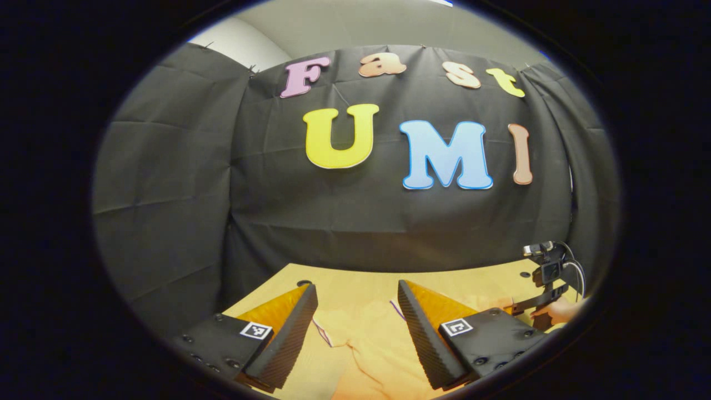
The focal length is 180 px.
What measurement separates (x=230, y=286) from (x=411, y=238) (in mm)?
1120

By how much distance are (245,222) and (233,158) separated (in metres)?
0.46

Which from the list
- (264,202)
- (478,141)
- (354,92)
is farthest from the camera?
(264,202)

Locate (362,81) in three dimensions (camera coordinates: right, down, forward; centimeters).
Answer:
(3.5, -70.2, 69.5)

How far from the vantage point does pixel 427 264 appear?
0.66 meters

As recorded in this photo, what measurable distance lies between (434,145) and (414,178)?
0.593 feet

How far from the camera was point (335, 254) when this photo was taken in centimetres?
75.0

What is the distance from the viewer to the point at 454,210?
622 millimetres

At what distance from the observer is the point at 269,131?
805 millimetres

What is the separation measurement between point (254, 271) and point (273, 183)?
626mm

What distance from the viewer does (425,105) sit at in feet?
2.05

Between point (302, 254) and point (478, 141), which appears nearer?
point (478, 141)

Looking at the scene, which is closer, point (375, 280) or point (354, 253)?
point (375, 280)

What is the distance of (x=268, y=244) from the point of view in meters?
0.83

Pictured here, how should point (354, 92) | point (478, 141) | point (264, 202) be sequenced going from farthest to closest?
point (264, 202) → point (354, 92) → point (478, 141)

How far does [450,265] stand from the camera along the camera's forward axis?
24.97 inches

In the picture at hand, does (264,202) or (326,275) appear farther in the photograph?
(264,202)

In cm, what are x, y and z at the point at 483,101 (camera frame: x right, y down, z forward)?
(61.7, -55.7, 54.4)

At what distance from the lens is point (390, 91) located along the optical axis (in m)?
0.67

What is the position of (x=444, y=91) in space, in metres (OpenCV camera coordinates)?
(0.417, -0.600, 0.595)

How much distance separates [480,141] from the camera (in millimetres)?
566

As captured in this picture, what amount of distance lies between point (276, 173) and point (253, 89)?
776 millimetres

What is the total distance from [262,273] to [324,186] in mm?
691
